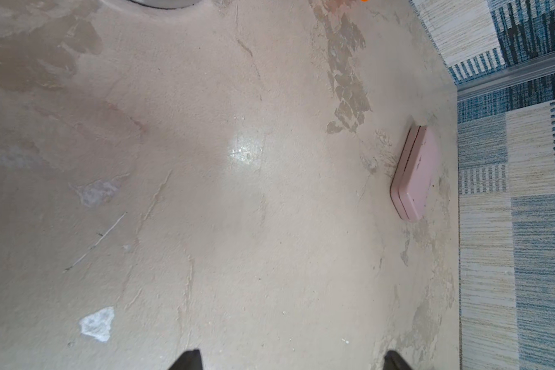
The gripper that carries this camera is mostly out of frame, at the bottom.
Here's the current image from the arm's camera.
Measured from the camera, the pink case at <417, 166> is 43.5 cm away.
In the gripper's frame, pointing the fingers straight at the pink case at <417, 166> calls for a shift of 19.6 cm to the right and 5.3 cm down.
